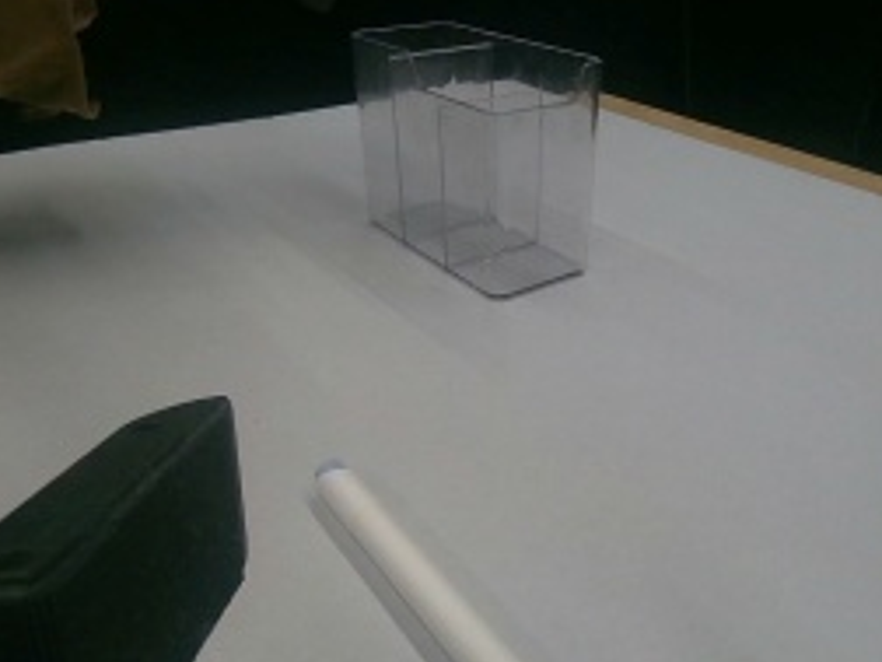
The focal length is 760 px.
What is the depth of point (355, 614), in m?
0.206
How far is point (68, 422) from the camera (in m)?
0.277
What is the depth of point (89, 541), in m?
0.059
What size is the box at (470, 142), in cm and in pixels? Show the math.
Actual size ~ 12.5 cm
Edge pixels: (461, 276), (479, 31)
Size in pixels = sqrt((479 - 461)**2 + (276 - 31)**2) = 246 px
